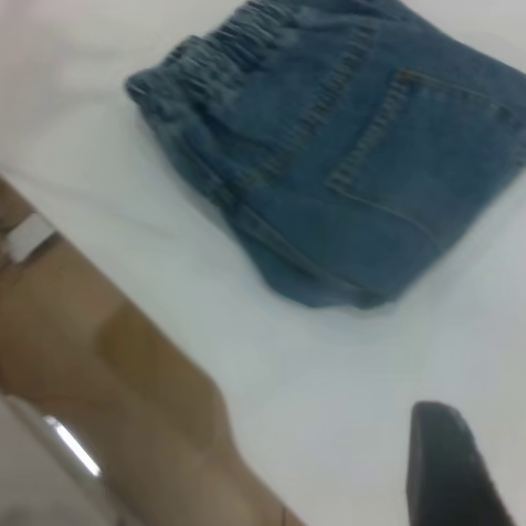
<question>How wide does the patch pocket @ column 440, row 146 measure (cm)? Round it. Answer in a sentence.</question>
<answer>The width of the patch pocket @ column 440, row 146 is 11 cm.</answer>
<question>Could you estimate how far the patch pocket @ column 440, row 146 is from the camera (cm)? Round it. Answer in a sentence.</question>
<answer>The patch pocket @ column 440, row 146 is at a depth of 52 cm.</answer>
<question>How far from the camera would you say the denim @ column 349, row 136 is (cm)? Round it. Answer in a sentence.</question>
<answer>Looking through the camera, the denim @ column 349, row 136 is about 52 cm away.</answer>
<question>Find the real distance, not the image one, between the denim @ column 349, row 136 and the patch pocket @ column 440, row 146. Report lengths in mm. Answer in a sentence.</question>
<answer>The real-world distance between the denim @ column 349, row 136 and the patch pocket @ column 440, row 146 is approximately 69 mm.</answer>
